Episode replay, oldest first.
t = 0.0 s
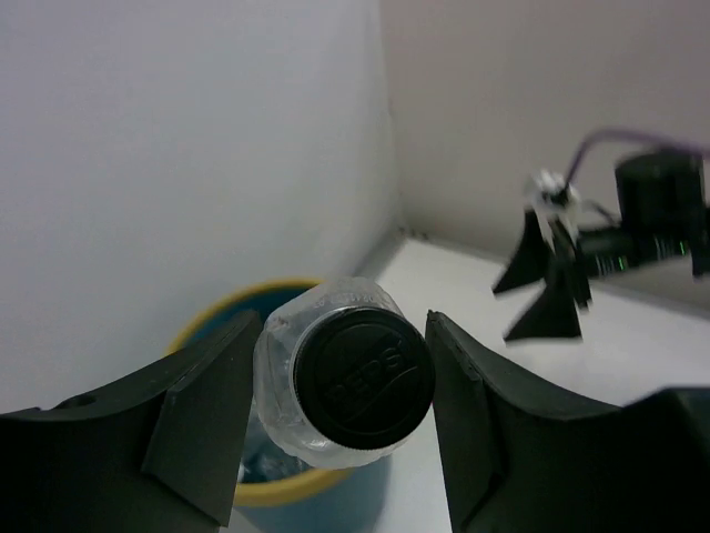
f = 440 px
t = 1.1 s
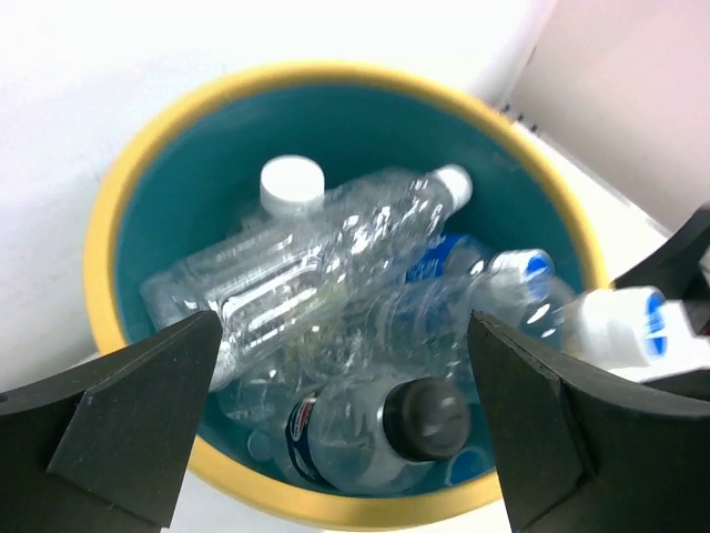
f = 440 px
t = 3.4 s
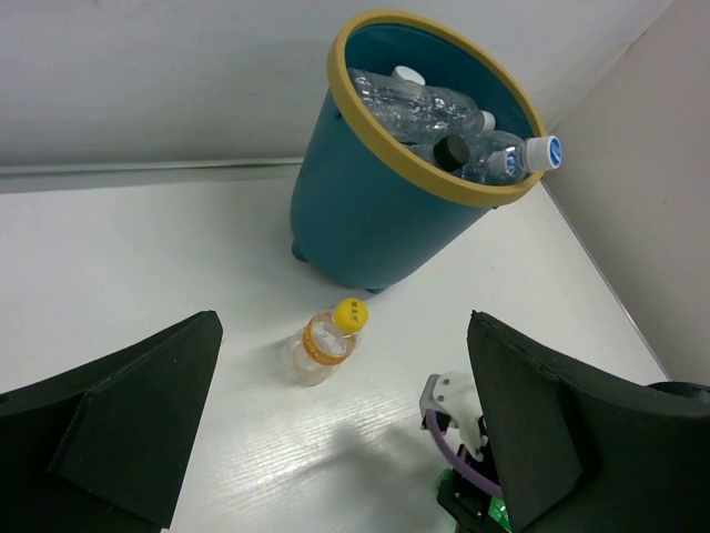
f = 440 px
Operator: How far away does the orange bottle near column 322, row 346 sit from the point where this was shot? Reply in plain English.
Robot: Its depth is about 45.3 centimeters.
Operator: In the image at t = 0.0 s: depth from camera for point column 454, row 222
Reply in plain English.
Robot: That's 98.4 centimeters.
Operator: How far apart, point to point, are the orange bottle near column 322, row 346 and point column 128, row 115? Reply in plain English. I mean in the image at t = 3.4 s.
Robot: Looks like 38.4 centimeters.
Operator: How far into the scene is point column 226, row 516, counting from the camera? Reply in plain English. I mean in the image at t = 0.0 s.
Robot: The depth is 10.8 centimeters.
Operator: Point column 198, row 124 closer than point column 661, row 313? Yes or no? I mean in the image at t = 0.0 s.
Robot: yes
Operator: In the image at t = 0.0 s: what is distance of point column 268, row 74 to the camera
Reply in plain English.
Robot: Around 59.2 centimeters.
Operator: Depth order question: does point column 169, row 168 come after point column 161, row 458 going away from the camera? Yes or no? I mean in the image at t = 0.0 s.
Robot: yes
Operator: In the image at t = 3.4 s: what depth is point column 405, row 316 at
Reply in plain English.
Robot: About 62.4 centimeters.
